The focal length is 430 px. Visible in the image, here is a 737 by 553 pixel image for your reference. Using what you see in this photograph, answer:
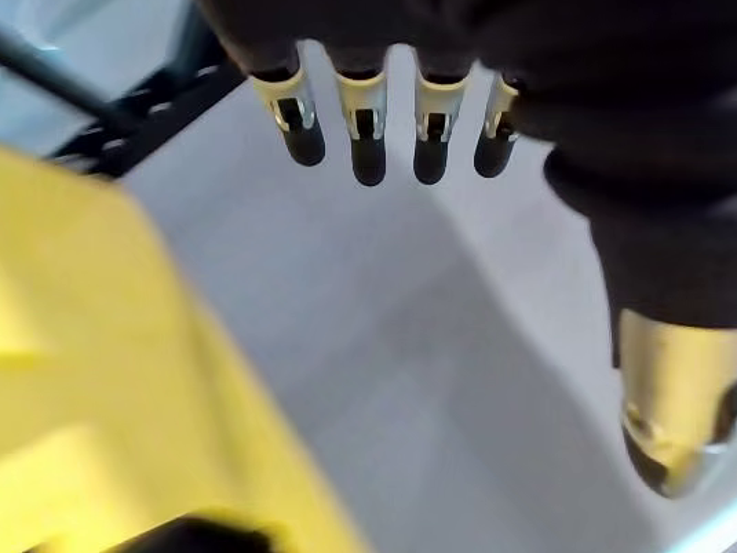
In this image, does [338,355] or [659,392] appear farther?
[338,355]

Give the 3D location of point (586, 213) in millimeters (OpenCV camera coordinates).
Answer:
(52, -15, 97)

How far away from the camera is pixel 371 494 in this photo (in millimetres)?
556

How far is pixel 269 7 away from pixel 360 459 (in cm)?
56.6

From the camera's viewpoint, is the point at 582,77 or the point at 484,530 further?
the point at 484,530

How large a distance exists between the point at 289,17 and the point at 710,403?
0.558 feet

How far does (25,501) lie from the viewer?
0.161 m

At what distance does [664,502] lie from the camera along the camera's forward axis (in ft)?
1.636

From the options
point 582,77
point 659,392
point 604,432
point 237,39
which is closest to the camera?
point 582,77

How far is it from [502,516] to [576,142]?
0.579 metres

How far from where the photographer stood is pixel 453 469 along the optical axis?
546 mm

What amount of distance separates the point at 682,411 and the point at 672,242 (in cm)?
7.9

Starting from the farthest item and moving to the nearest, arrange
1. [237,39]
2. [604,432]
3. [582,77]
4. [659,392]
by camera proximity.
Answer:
[604,432] > [659,392] > [237,39] > [582,77]

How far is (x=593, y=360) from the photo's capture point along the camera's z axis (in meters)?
0.519

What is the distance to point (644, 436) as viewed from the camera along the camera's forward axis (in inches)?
6.47

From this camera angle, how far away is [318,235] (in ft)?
1.979

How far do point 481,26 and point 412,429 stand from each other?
0.545 meters

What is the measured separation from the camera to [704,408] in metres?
0.140

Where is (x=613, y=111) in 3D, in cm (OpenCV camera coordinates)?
(4.2, -2.9, 7.1)

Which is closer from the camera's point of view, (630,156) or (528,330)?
(630,156)

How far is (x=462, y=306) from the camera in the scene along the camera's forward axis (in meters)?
0.556

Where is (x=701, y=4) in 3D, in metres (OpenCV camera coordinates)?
(0.043, -0.035, 0.053)

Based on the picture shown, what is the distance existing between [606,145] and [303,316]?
0.543 metres
